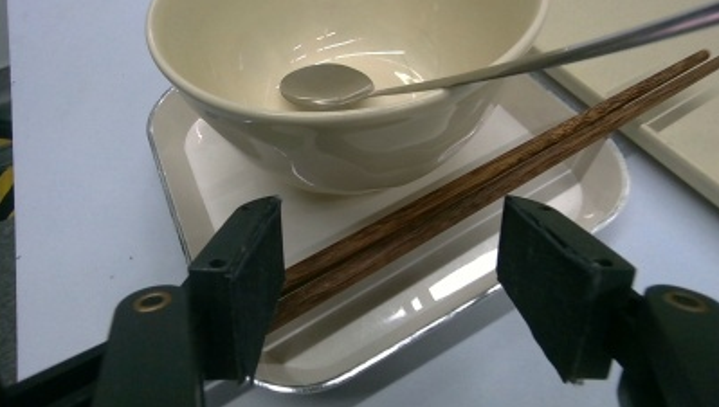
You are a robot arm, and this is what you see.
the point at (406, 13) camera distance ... 168mm
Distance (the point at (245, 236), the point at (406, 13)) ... 134mm
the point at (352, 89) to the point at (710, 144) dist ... 144mm
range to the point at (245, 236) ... 77mm
